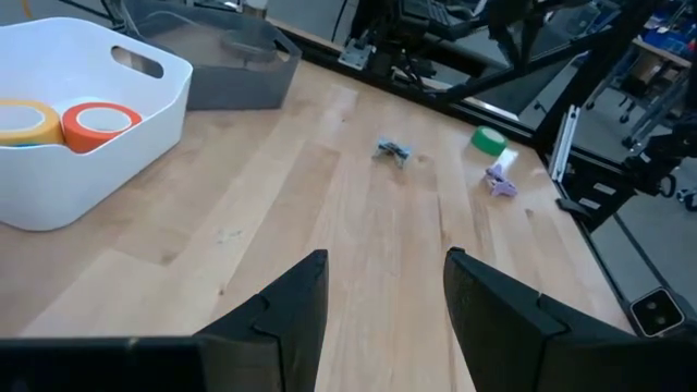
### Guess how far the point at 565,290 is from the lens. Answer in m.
0.40 m

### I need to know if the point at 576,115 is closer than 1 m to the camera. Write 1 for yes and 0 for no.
1

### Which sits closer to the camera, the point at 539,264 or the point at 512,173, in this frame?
the point at 539,264

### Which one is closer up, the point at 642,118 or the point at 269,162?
the point at 269,162

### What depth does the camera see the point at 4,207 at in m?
0.24 m

